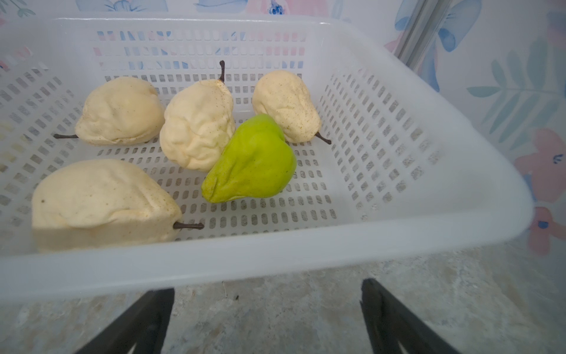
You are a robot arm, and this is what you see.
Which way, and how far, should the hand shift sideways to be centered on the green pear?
Left by 1.7 centimeters.

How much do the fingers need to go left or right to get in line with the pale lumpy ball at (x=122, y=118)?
Left by 15.4 centimeters.

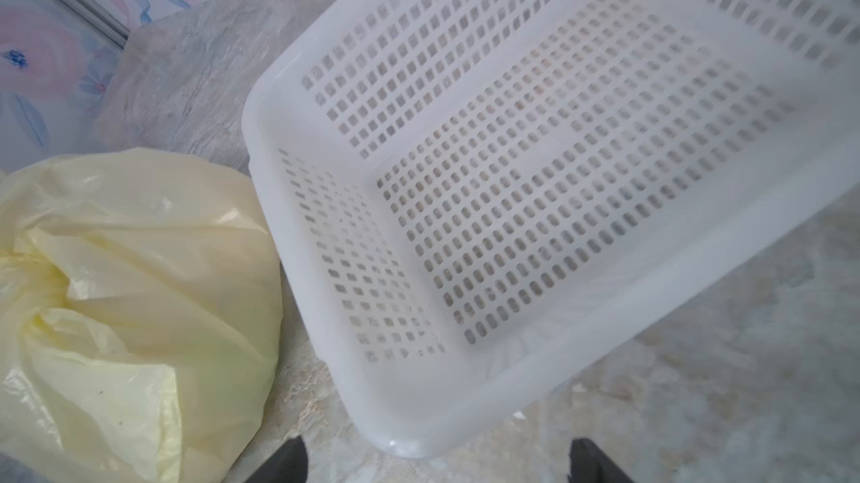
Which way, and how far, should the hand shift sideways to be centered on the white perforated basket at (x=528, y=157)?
Right by 6.9 centimeters.

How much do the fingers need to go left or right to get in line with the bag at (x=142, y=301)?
Left by 18.5 centimeters.

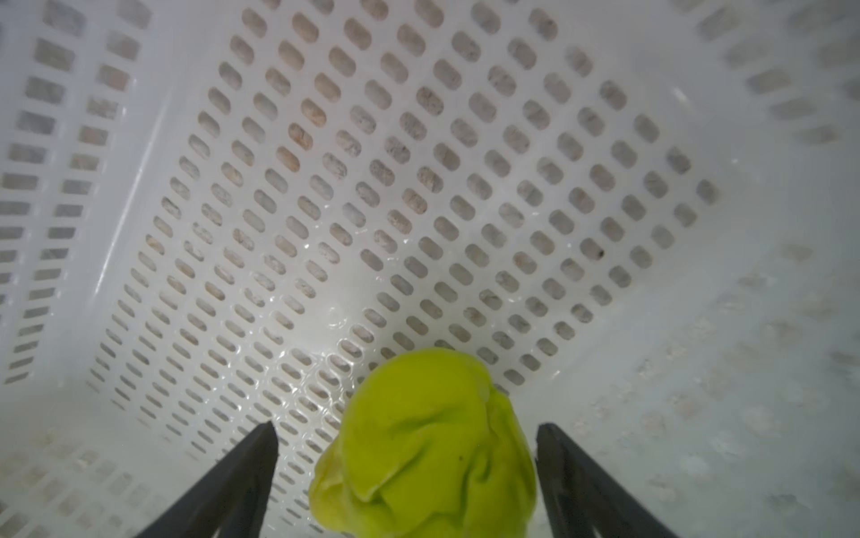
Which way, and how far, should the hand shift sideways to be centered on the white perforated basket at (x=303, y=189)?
Left by 4.7 centimeters.

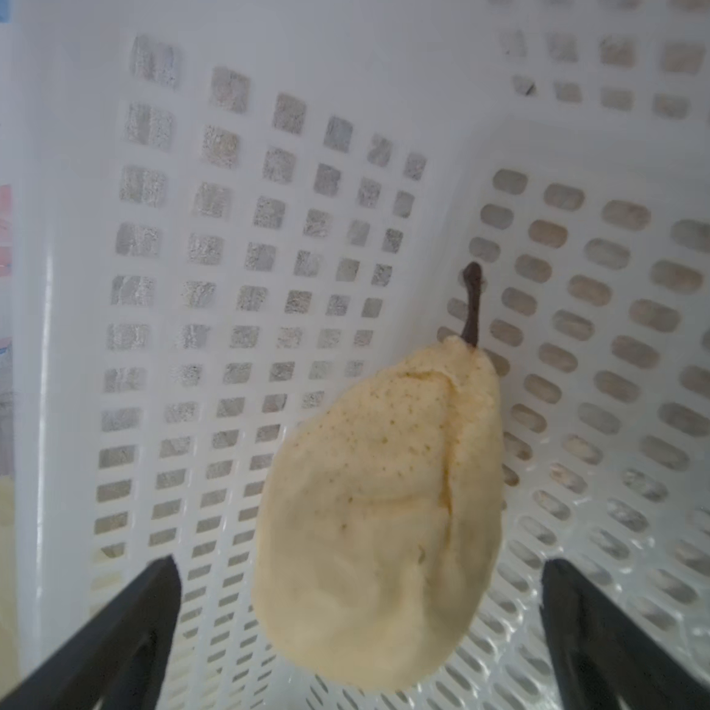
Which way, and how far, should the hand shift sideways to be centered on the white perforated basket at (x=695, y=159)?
Right by 8.0 centimeters.

